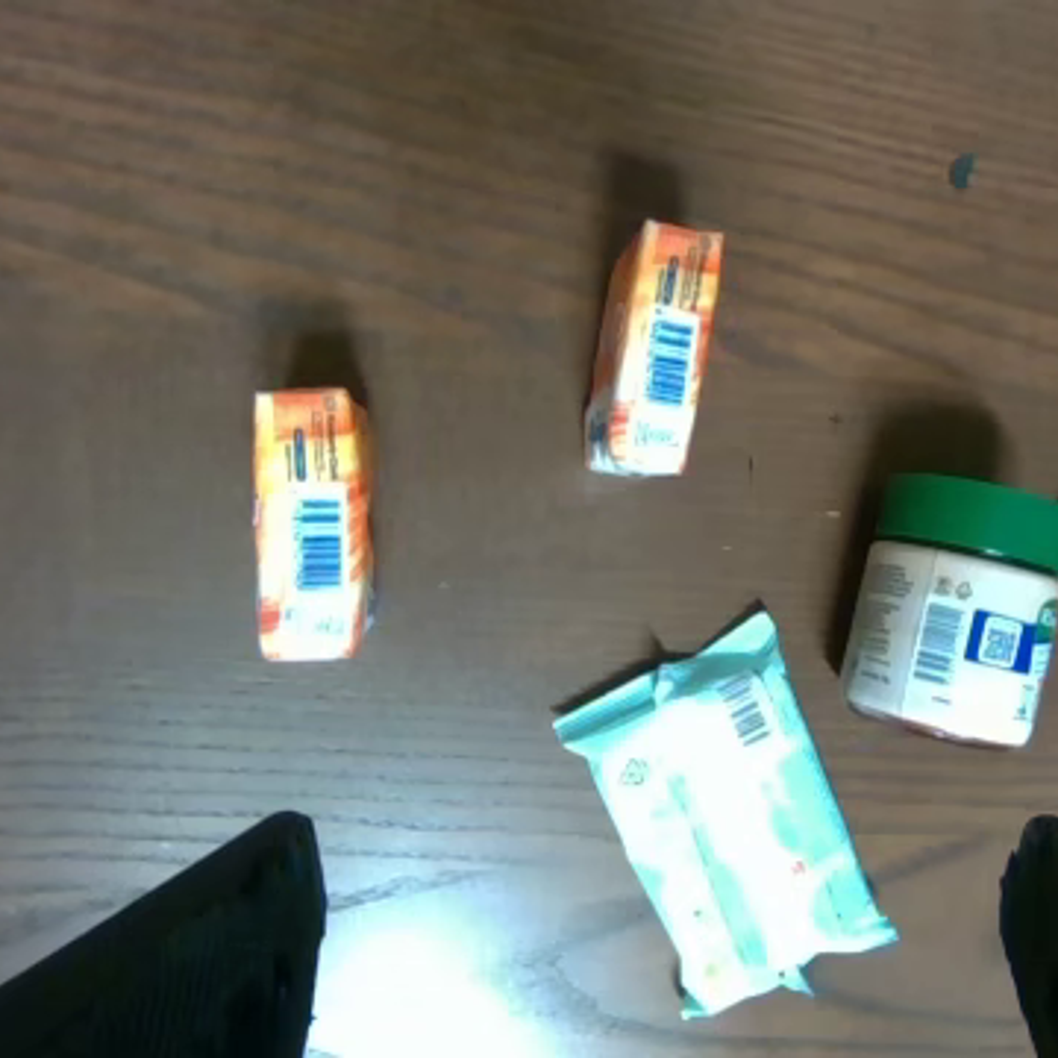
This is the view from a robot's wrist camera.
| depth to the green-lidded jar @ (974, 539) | 31 cm |
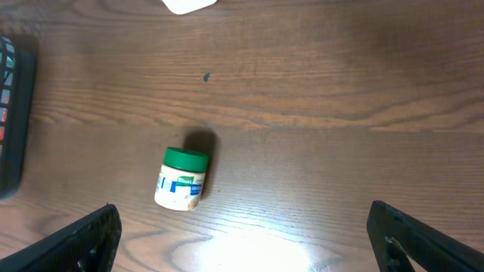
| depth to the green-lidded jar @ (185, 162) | 35 cm |
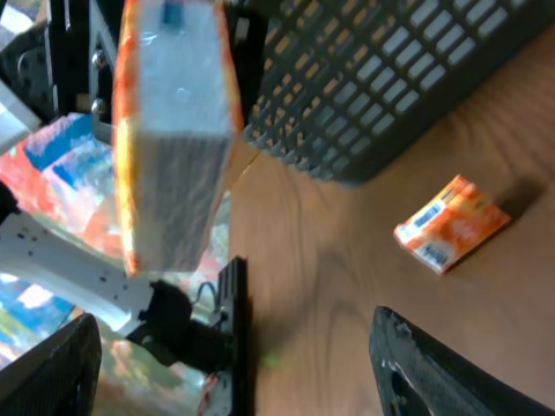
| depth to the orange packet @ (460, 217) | 31 cm |
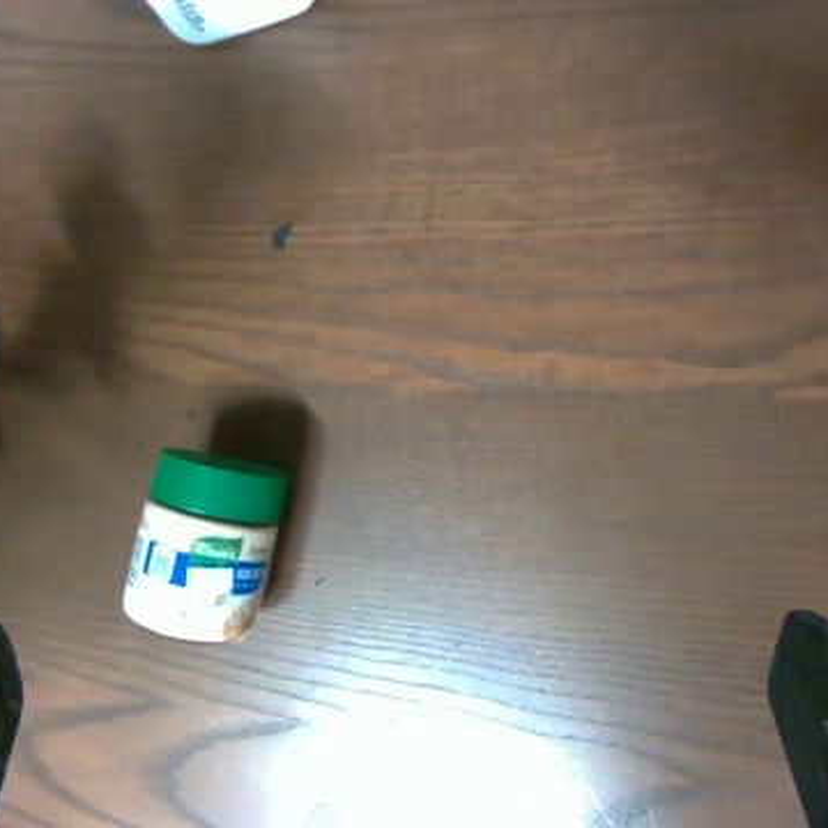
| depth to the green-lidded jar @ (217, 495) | 35 cm |
